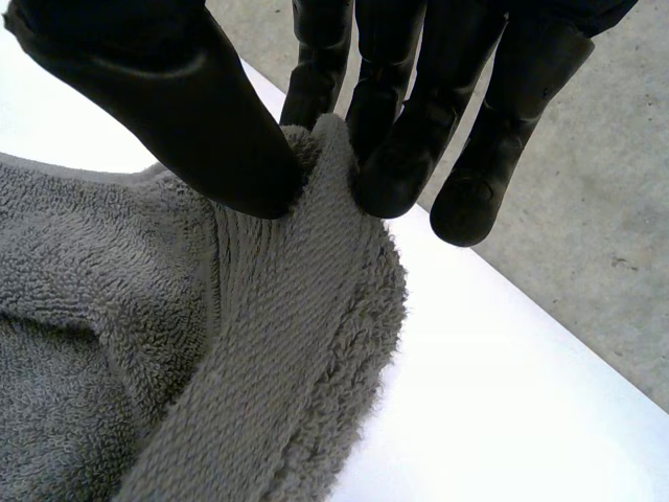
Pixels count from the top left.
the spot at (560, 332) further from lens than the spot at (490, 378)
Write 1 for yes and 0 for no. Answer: 1
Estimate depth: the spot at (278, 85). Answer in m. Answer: 0.694 meters.
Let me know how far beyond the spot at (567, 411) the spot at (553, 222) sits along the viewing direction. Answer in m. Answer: 0.103 meters.
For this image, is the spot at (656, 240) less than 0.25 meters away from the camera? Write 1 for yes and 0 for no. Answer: 0
